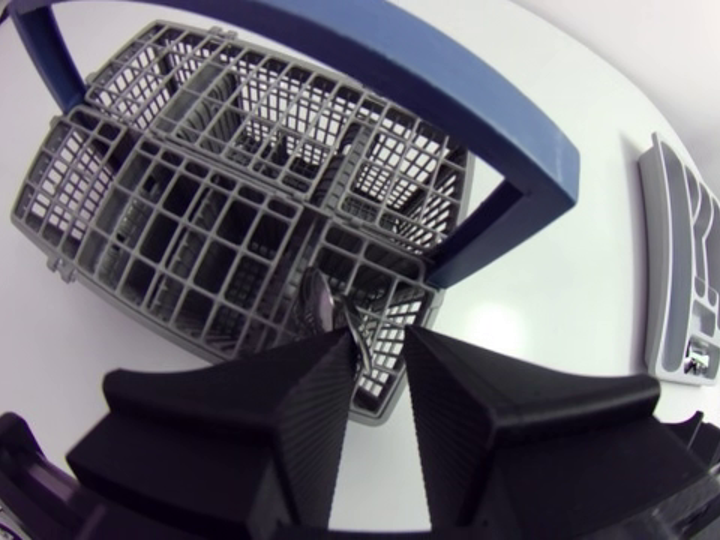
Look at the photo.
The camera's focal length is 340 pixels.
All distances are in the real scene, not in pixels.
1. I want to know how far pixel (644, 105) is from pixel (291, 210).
73.6 centimeters
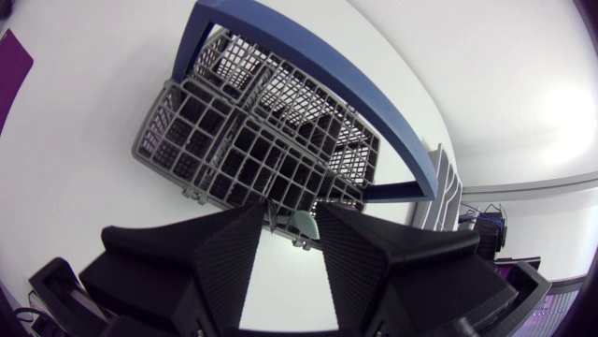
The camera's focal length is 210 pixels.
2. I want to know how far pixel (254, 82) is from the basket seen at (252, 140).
5.1 centimeters
